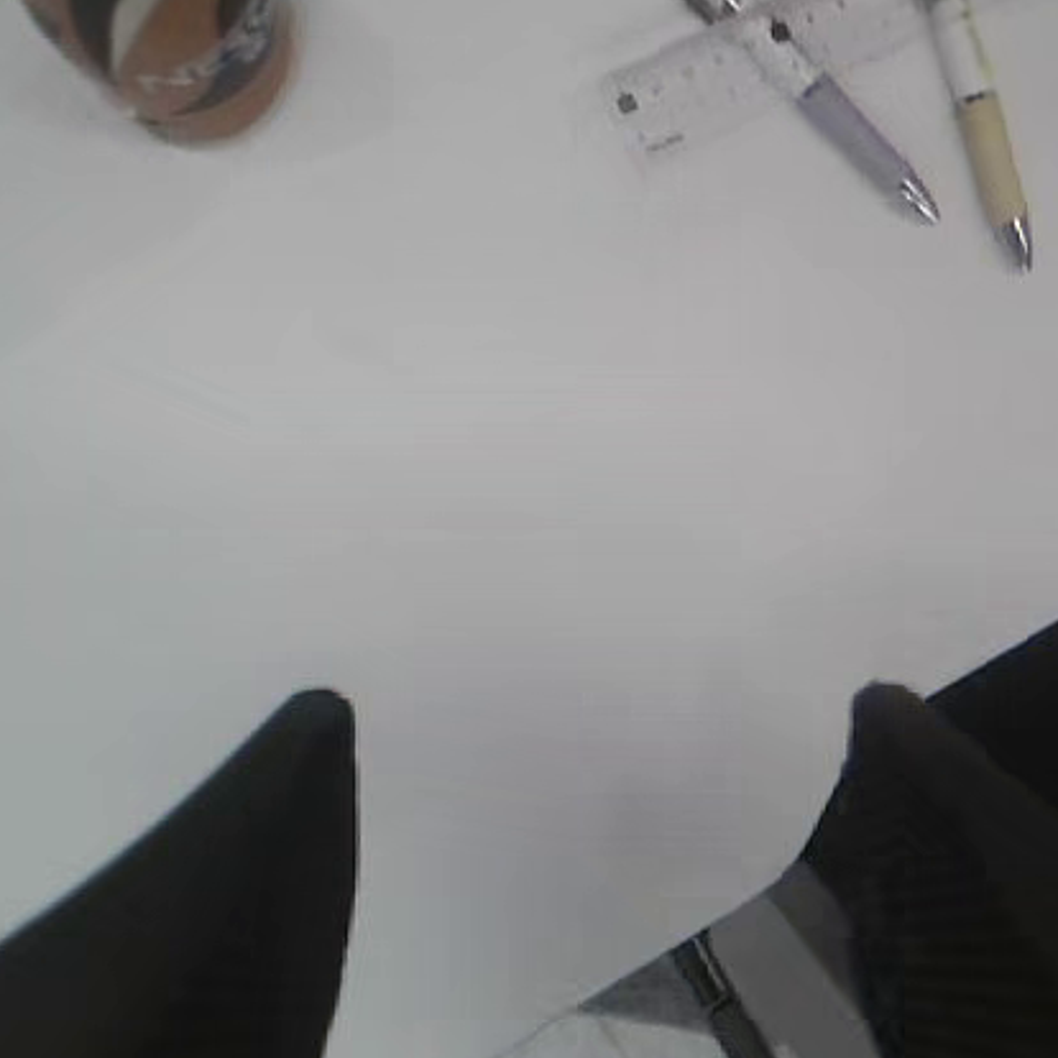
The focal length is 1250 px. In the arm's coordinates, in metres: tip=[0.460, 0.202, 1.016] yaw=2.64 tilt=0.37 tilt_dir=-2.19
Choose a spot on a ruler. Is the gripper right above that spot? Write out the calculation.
Ruler: at (655, 100)
Spot straight below the gripper: (549, 557)
Gap right in the picture ≈ 0.030 m
Gap up in the picture ≈ 0.135 m
Picture right, in the arm's axes = (cos(yaw), sin(yaw)) = (cos(2.64), sin(2.64)) = (-0.877, 0.481)
Picture up, in the arm's axes = (-sin(yaw), cos(yaw)) = (-0.481, -0.877)
Move = gap right × picture right + gap up × picture up = 0.030 × (-0.877, 0.481) + 0.135 × (-0.481, -0.877) = (-0.091, -0.104) m
New position = tip + move = (0.460, 0.202) + (-0.091, -0.104) = (0.369, 0.098) m
Distance to move = √((-0.091)² + (-0.104)²) = 0.138 m
Lined up (within 0.02 m)? 0.138 ≥ 0.02, so no
